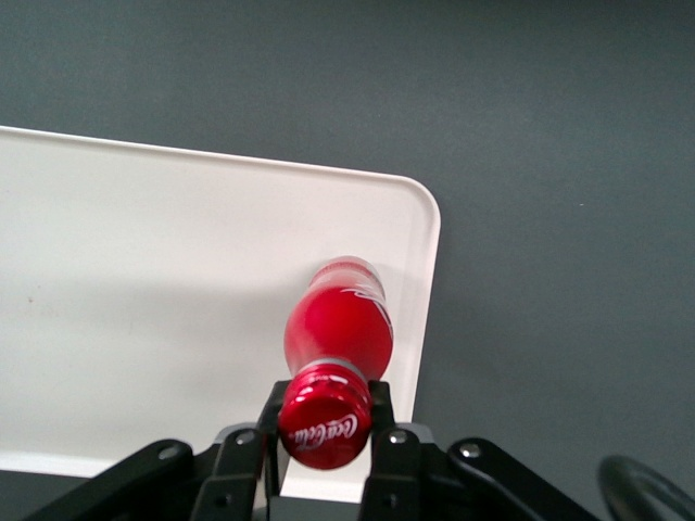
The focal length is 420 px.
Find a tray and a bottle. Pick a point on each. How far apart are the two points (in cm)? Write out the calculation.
Tray: at (158, 265), depth: about 31.8 cm
Bottle: at (339, 333), depth: about 17.2 cm
Difference in the image plane: about 14.5 cm
Depth difference = 31.8 - 17.2 = 14.6 cm
Total distance = sqrt(difference in the image plane^2 + depth difference^2) = sqrt(14.5^2 + 14.6^2) = 20.6 cm
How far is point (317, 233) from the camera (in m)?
0.320
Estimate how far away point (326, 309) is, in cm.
18.2
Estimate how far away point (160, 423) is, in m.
0.333
